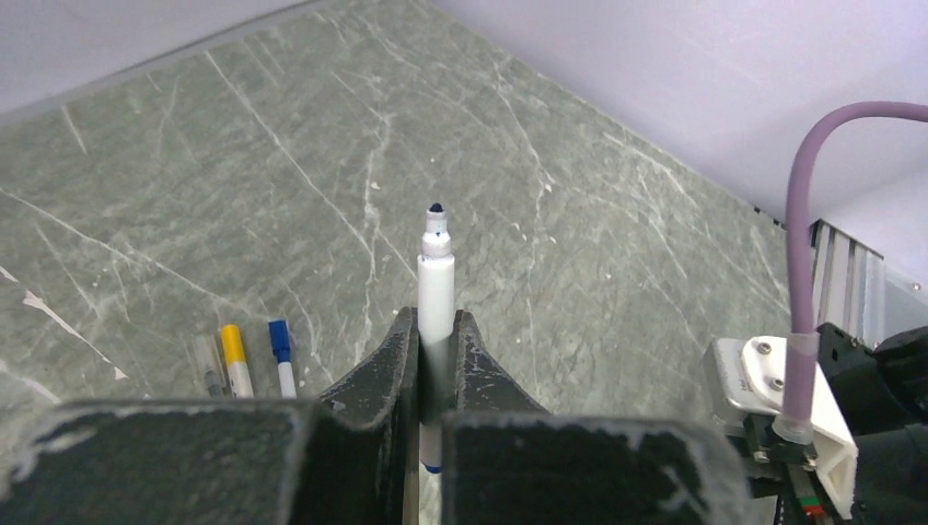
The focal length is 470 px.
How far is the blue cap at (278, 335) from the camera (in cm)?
35.2
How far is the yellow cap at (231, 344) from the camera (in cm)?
34.6
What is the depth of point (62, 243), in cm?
35.3
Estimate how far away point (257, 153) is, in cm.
45.2
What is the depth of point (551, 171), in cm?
55.4
